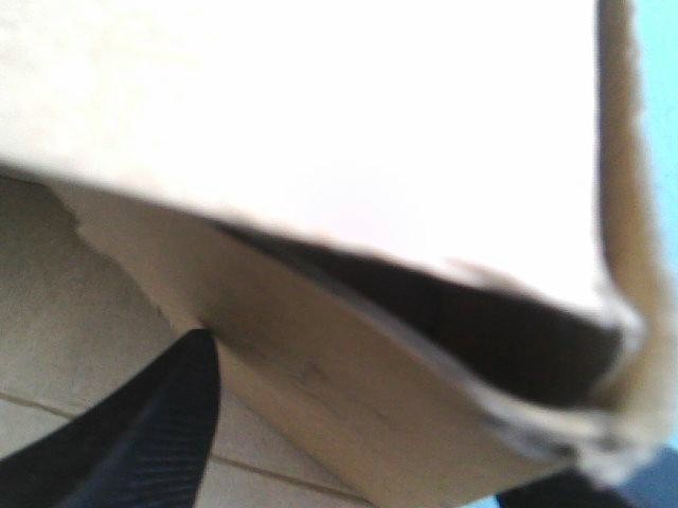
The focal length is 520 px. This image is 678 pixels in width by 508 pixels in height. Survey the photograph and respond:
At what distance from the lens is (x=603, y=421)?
0.08 m

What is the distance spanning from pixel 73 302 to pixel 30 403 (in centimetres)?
4.5

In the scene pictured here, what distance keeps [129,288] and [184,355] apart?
0.15m

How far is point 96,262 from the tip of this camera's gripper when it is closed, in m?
0.17

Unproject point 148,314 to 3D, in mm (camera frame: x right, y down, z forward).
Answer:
(-85, 38, 235)

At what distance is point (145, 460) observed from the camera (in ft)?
0.27

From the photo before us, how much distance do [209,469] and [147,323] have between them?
0.223 feet

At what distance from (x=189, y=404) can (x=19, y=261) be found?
0.19 meters

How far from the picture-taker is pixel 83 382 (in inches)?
8.72

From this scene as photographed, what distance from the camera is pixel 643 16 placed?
32.4cm

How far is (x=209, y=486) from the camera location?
0.668ft

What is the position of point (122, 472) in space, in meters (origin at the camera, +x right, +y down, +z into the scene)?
(-0.029, 0.033, 0.072)

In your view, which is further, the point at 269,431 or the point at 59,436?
the point at 269,431

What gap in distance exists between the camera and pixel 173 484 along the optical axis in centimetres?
9.4

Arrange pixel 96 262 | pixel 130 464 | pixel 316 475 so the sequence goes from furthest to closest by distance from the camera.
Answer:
1. pixel 96 262
2. pixel 316 475
3. pixel 130 464

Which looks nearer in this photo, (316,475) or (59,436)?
(59,436)

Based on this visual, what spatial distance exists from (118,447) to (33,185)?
23.5 cm

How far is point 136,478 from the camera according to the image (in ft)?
0.25

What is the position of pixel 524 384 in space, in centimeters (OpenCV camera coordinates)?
(3.4, 2.8, 9.5)

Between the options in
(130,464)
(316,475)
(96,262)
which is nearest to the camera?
(130,464)

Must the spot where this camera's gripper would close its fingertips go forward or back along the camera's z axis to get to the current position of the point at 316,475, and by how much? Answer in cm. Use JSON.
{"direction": "forward", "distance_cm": 8.4}

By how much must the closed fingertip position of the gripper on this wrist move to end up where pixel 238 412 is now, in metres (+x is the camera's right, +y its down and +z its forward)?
(-0.042, 0.043, 0.093)

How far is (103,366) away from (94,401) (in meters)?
0.01

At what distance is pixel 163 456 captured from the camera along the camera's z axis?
89 mm

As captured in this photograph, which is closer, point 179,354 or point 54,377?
point 179,354

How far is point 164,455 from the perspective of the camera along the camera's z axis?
3.52 inches
